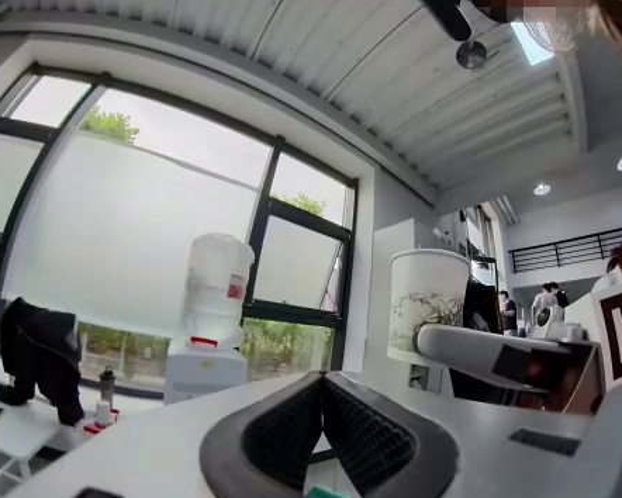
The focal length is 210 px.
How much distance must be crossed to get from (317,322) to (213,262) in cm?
114.1

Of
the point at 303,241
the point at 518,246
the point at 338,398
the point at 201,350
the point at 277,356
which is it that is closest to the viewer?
the point at 338,398

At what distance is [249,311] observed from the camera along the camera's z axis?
143.9cm

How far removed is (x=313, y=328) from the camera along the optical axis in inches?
70.36

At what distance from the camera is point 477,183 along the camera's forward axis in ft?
7.12

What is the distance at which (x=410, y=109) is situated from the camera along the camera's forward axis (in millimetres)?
1674

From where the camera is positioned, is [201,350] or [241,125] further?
[241,125]

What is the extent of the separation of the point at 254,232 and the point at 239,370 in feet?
3.48

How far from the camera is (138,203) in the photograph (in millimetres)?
1256

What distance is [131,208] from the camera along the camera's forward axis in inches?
48.23

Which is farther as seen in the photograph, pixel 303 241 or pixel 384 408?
pixel 303 241

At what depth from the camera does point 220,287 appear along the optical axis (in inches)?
31.37

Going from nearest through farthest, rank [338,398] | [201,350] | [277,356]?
1. [338,398]
2. [201,350]
3. [277,356]

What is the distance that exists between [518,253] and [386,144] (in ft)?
23.43

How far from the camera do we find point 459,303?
14.3cm

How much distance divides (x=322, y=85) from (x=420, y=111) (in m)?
0.92

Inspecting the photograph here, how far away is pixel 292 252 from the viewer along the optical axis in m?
1.80

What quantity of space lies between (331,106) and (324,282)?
1.64 meters

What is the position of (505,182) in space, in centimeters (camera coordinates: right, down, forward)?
(217.3, -80.3, 182.9)

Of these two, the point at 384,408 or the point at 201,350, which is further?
the point at 201,350

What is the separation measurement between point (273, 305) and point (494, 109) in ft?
8.49

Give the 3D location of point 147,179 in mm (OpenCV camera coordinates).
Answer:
(-1185, -522, 1310)

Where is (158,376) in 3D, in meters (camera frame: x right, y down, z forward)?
(-1.027, 0.822, 1.098)
